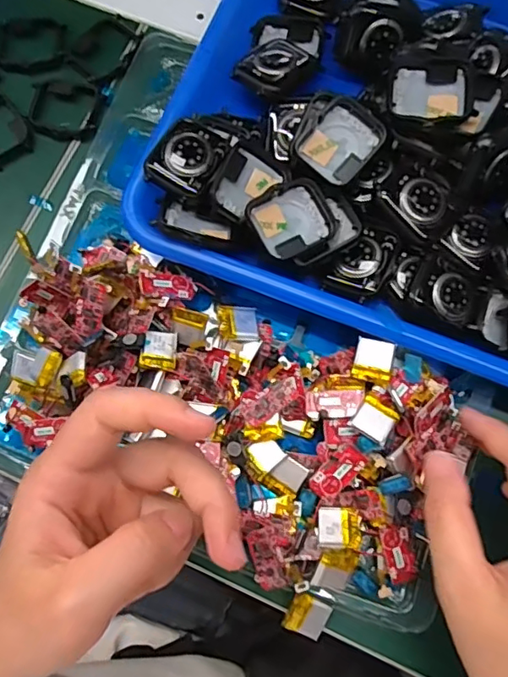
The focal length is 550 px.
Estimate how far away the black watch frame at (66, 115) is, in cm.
34.2
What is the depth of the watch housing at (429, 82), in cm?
28.5
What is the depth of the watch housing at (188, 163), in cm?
28.8
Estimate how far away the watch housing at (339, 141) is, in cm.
28.8
